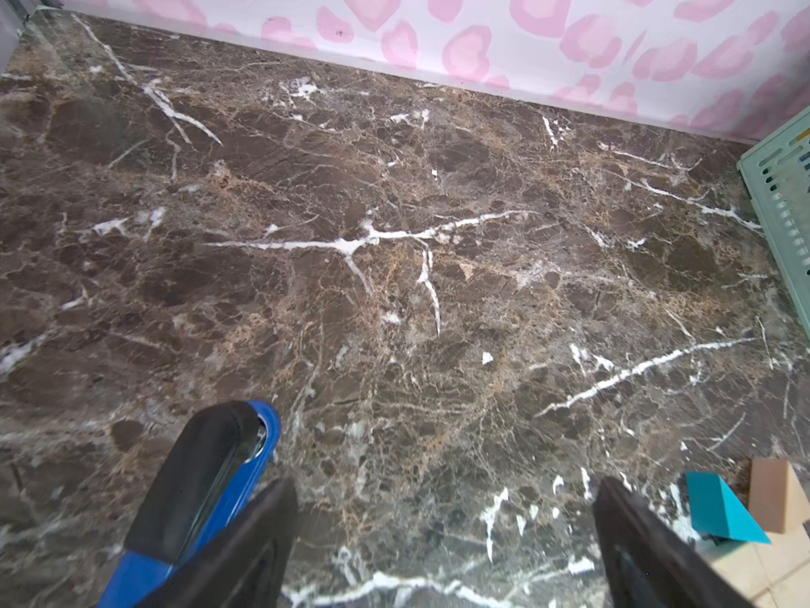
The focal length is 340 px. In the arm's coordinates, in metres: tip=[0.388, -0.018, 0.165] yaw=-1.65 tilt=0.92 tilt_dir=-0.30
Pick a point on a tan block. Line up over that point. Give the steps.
Tan block: pixel (785, 556)
Where the gripper would land: (381, 480)
Gap right in the picture ≈ 0.324 m
Gap up in the picture ≈ -0.054 m
Picture right, in the arm's axes = (cos(yaw), sin(yaw)) = (cos(-1.65), sin(-1.65)) = (-0.079, -0.997)
Picture up, in the arm's axes = (-sin(yaw), cos(yaw)) = (0.997, -0.079)
Move = gap right · picture right + gap up · picture up = 0.324 · (-0.079, -0.997) + (-0.054) · (0.997, -0.079) = (-0.079, -0.319) m
Target = tip + move = (0.388, -0.018) + (-0.079, -0.319) = (0.309, -0.337) m
Distance to move = √((-0.079)² + (-0.319)²) = 0.329 m
Lined up already (within 0.02 m)? 0.329 ≥ 0.02, so no
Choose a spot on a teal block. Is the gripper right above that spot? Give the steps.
Teal block: pixel (721, 516)
Where the gripper would land: (381, 480)
Gap right in the picture ≈ 0.254 m
Gap up in the picture ≈ -0.024 m
Picture right, in the arm's axes = (cos(yaw), sin(yaw)) = (cos(-1.65), sin(-1.65)) = (-0.079, -0.997)
Picture up, in the arm's axes = (-sin(yaw), cos(yaw)) = (0.997, -0.079)
Move = gap right · picture right + gap up · picture up = 0.254 · (-0.079, -0.997) + (-0.024) · (0.997, -0.079) = (-0.044, -0.251) m
Target = tip + move = (0.388, -0.018) + (-0.044, -0.251) = (0.344, -0.269) m
Distance to move = √((-0.044)² + (-0.251)²) = 0.255 m
Lined up (within 0.02 m)? 0.255 ≥ 0.02, so no
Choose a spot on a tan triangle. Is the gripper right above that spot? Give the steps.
Tan triangle: pixel (781, 509)
Where the gripper would land: (381, 480)
Gap right in the picture ≈ 0.320 m
Gap up in the picture ≈ -0.022 m
Picture right, in the arm's axes = (cos(yaw), sin(yaw)) = (cos(-1.65), sin(-1.65)) = (-0.079, -0.997)
Picture up, in the arm's axes = (-sin(yaw), cos(yaw)) = (0.997, -0.079)
Move = gap right · picture right + gap up · picture up = 0.320 · (-0.079, -0.997) + (-0.022) · (0.997, -0.079) = (-0.047, -0.317) m
Target = tip + move = (0.388, -0.018) + (-0.047, -0.317) = (0.341, -0.335) m
Distance to move = √((-0.047)² + (-0.317)²) = 0.320 m
Lined up (within 0.02 m)? 0.320 ≥ 0.02, so no
